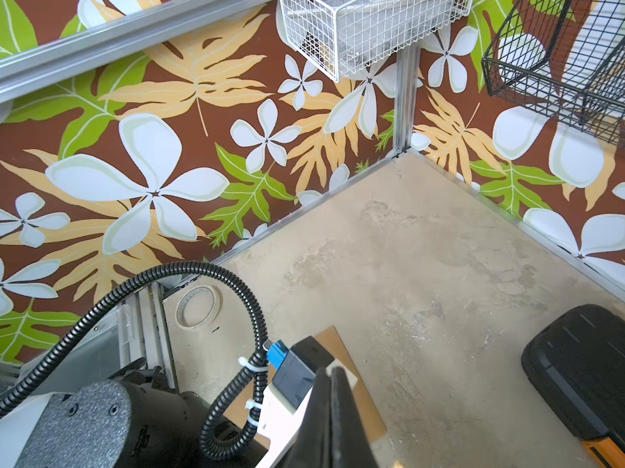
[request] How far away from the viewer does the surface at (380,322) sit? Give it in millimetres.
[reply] The surface at (380,322) appears at a camera distance of 478 mm.
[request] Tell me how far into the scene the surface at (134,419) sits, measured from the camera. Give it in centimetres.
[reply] Relative to the camera, the surface at (134,419) sits at a depth of 15.1 cm.
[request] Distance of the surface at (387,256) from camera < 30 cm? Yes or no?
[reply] no
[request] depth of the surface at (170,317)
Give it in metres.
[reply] The depth of the surface at (170,317) is 0.581 m.
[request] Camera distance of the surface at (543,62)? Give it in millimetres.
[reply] From the viewpoint of this photo, the surface at (543,62) is 371 mm away.
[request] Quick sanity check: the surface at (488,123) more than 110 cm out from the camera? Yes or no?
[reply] no
